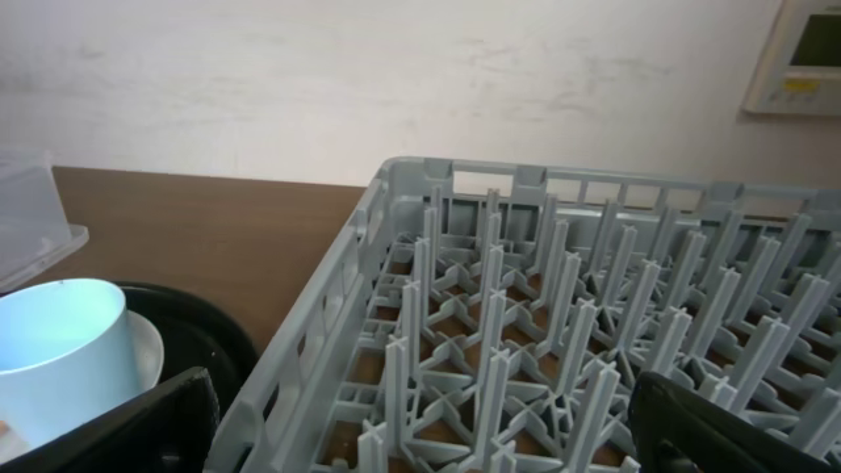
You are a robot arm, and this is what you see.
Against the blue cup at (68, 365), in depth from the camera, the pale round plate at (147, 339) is farther.
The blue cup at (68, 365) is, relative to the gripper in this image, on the left.
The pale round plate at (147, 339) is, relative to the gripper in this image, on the left.
